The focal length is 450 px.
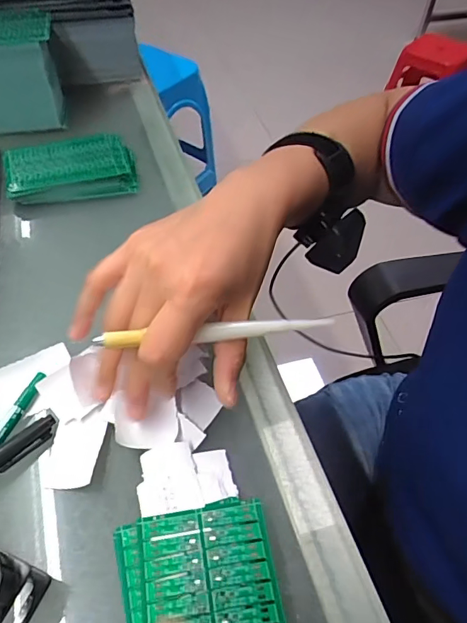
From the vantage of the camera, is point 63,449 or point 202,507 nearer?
point 202,507

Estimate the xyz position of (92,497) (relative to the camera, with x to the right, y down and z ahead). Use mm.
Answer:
(-84, 111, 264)

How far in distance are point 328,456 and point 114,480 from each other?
0.25m

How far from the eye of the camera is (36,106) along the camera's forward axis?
498 millimetres

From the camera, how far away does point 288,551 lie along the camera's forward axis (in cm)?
25.3

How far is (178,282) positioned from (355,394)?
13.62 inches

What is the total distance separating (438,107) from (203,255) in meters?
0.21

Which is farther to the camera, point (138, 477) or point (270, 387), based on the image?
point (270, 387)

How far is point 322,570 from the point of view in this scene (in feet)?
0.82

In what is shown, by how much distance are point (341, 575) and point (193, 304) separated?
0.17m

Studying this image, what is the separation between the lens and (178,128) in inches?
56.69

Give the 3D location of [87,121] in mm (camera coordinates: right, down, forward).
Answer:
(-174, -225, 544)

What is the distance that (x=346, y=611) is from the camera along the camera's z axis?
23.7 cm

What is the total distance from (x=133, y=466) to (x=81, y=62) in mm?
513

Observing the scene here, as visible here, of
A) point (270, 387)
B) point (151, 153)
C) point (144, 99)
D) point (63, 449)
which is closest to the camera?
point (63, 449)

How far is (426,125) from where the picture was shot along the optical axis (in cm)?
32.9

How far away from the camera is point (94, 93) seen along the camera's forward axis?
585 mm

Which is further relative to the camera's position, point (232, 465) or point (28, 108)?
point (28, 108)

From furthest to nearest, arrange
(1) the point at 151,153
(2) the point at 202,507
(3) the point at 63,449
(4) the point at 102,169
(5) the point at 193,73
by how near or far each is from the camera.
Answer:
(5) the point at 193,73, (1) the point at 151,153, (4) the point at 102,169, (3) the point at 63,449, (2) the point at 202,507

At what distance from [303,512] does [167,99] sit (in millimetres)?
1290

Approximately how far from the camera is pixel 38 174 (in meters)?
0.44

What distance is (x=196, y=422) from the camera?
29.3cm

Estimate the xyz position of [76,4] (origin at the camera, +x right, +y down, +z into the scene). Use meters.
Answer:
(-0.175, -0.340, 0.515)
